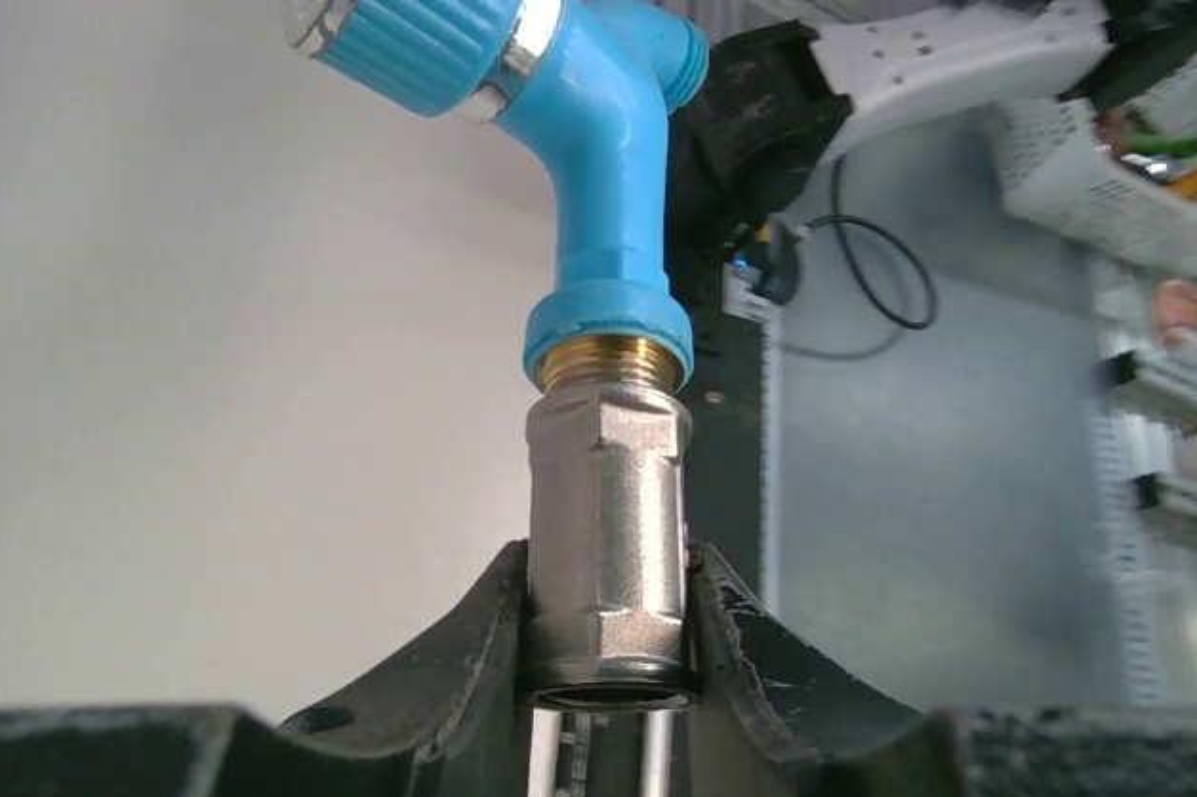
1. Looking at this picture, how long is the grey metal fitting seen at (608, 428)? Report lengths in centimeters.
4.7
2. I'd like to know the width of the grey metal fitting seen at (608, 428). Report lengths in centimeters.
2.3
